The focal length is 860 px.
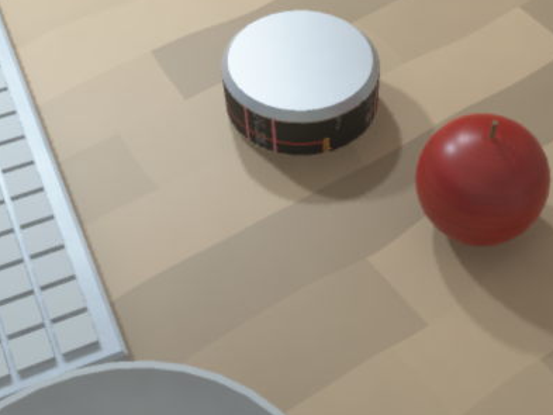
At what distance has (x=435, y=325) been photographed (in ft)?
1.31

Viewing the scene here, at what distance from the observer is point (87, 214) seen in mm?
452

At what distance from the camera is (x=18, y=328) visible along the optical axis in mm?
393

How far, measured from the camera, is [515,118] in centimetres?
48.0

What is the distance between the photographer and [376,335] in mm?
399
